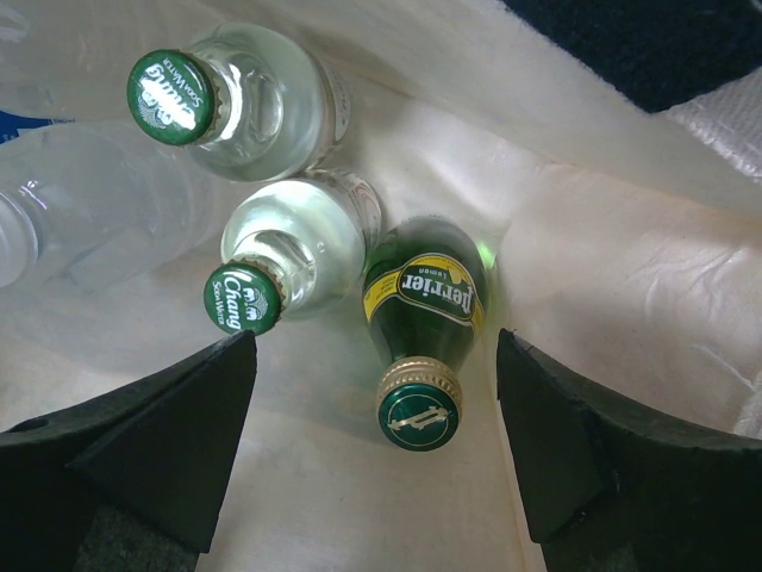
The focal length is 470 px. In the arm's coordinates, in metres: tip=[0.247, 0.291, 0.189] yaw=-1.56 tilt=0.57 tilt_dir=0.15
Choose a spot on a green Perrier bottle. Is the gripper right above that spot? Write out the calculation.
Green Perrier bottle: pixel (424, 300)
Where the gripper would land: (391, 287)
Error right in the image ≈ 0.014 m
Error up in the image ≈ -0.001 m
Image right, in the arm's axes = (cos(yaw), sin(yaw)) = (cos(-1.56), sin(-1.56)) = (0.011, -1.000)
Image up, in the arm's axes = (-sin(yaw), cos(yaw)) = (1.000, 0.011)
Move = error right × image right + error up × image up = 0.014 × (0.011, -1.000) + (-0.001) × (1.000, 0.011) = (-0.001, -0.014) m
New position = tip + move = (0.247, 0.291) + (-0.001, -0.014) = (0.246, 0.277) m
Length of the move = √((-0.001)² + (-0.014)²) = 0.014 m
Lined up (within 0.02 m)? 0.014 < 0.02, so yes
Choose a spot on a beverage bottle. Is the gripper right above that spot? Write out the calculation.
Beverage bottle: pixel (257, 110)
Where the gripper would land: (391, 287)
Error right in the image ≈ -0.049 m
Error up in the image ≈ 0.073 m
Image right, in the arm's axes = (cos(yaw), sin(yaw)) = (cos(-1.56), sin(-1.56)) = (0.011, -1.000)
Image up, in the arm's axes = (-sin(yaw), cos(yaw)) = (1.000, 0.011)
Move = error right × image right + error up × image up = -0.049 × (0.011, -1.000) + 0.073 × (1.000, 0.011) = (0.072, 0.050) m
New position = tip + move = (0.247, 0.291) + (0.072, 0.050) = (0.319, 0.341) m
Length of the move = √(0.072² + 0.050²) = 0.088 m
Lined up (within 0.02 m)? 0.088 ≥ 0.02, so no
